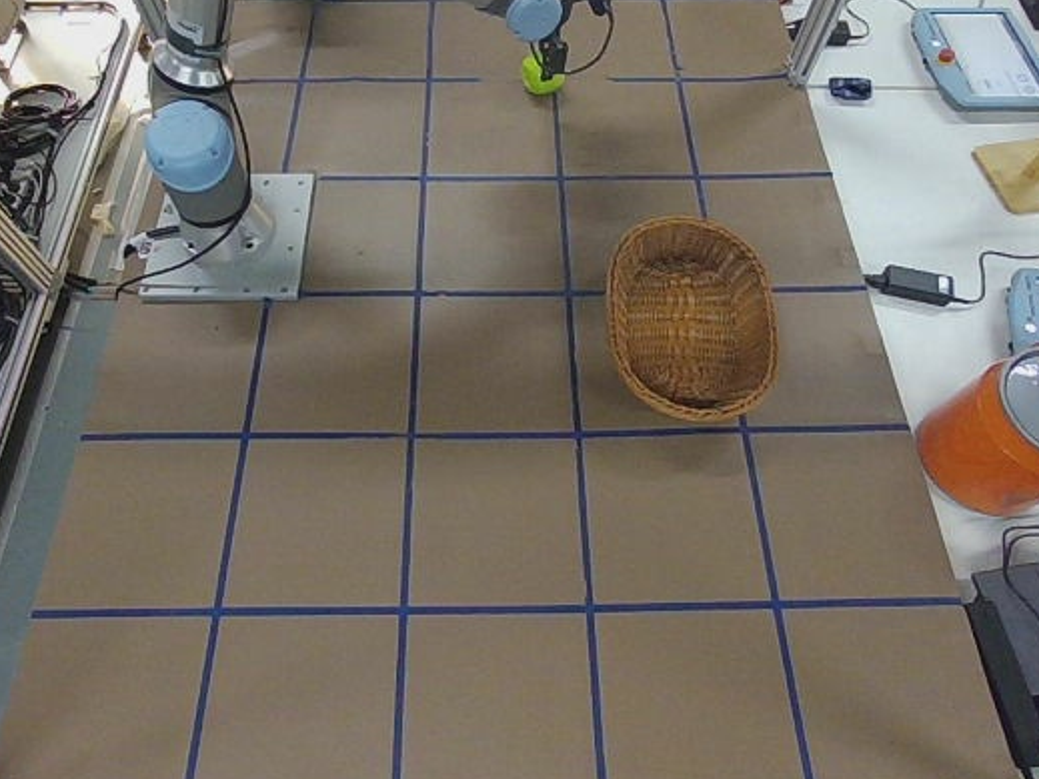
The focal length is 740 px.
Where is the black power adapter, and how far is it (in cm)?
(893, 281), 125.7 cm
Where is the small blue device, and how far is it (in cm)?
(847, 89), 149.5 cm
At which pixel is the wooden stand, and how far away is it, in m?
(1035, 175), 1.363 m
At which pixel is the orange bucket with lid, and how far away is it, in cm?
(1021, 431), 92.5 cm
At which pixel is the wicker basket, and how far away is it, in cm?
(693, 311), 114.1 cm
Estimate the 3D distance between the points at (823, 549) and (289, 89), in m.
1.195
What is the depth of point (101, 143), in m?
2.259
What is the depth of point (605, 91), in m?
1.405
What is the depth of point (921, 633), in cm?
92.8
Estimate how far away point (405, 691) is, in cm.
90.0
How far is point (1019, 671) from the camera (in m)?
0.903
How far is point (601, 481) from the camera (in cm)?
102.7
